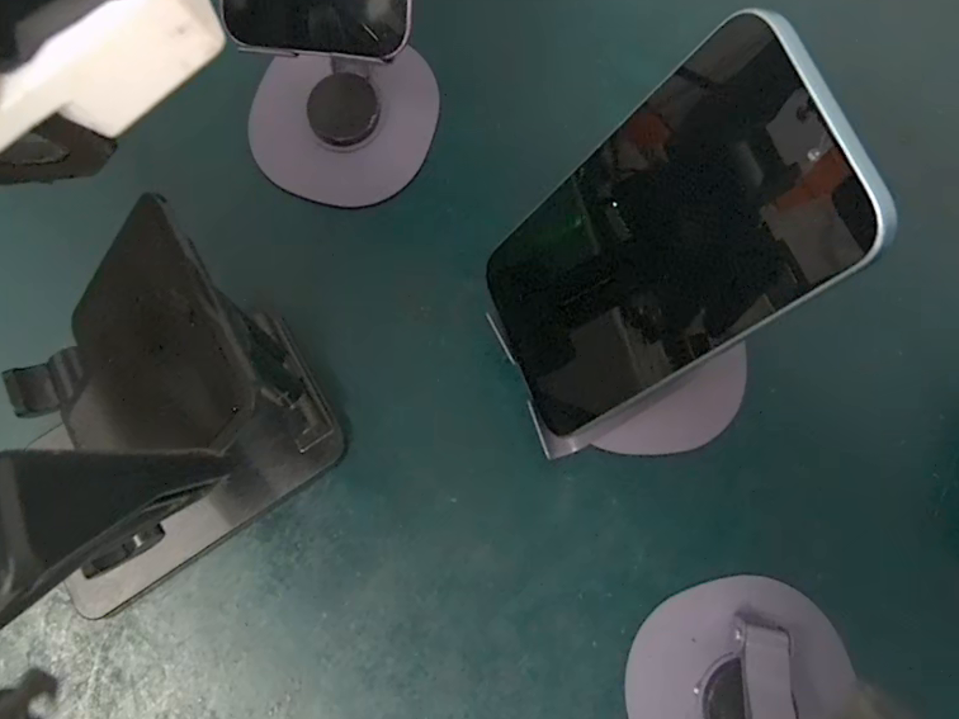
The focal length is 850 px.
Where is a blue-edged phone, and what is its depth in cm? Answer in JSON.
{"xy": [727, 203], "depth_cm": 23.6}
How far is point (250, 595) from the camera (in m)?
0.322
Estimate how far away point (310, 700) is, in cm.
31.0
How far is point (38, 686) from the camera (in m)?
0.264
